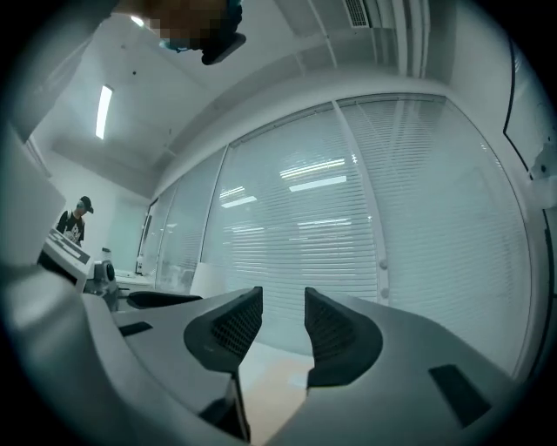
**Is the spot at pixel [203, 280] in front of the spot at pixel [332, 162], as seen from the camera? Yes or no?**
Yes.

**Please tell me whether the spot at pixel [177, 206] or the spot at pixel [167, 283] is farther from the camera.**
spot at pixel [177, 206]

**Depth of the spot at pixel [180, 122] from the viewer? Report lengths in centimetres. Digits only.**
167.1

